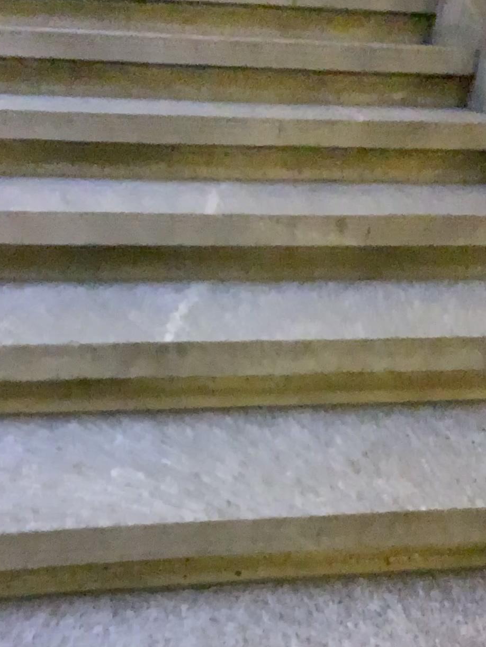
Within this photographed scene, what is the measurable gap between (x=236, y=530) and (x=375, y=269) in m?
0.80

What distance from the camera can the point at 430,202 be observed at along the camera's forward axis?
2000 millimetres

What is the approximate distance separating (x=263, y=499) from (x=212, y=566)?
0.14m

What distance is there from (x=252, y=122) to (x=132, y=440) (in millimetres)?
924

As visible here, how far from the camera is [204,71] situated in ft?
7.90

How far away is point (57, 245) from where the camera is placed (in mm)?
1808

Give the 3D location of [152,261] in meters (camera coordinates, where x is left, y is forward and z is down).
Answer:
(0.19, 1.80, -0.13)

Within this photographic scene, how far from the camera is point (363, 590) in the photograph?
1327 millimetres

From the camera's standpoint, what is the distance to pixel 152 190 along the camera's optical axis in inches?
73.6

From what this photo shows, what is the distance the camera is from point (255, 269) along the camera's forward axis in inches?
71.0

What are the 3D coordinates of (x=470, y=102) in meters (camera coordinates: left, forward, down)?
(-0.63, 2.41, -0.61)

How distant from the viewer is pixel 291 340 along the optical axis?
152 centimetres

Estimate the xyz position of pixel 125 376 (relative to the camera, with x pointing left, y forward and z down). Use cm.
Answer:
(21, 152, 9)

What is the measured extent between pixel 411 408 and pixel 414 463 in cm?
22

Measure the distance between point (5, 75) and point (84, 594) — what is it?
4.94ft

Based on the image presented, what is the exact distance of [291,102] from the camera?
2.41m

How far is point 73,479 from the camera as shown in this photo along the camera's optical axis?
129cm
